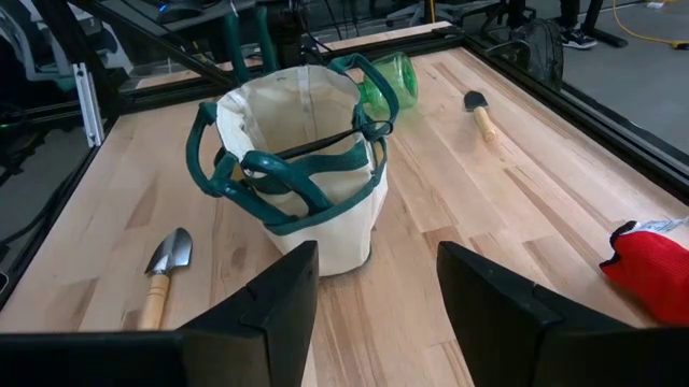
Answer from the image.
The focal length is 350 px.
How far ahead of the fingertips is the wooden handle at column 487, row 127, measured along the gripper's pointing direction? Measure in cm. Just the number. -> 40.3
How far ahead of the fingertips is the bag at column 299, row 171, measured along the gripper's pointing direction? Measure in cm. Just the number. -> 14.3
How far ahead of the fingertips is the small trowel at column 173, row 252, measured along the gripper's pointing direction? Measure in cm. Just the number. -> 24.8
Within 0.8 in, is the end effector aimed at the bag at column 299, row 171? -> No.
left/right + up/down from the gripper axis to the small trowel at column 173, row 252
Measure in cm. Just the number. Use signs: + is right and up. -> [-21.2, -14.4]
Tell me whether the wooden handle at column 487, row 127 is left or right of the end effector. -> right
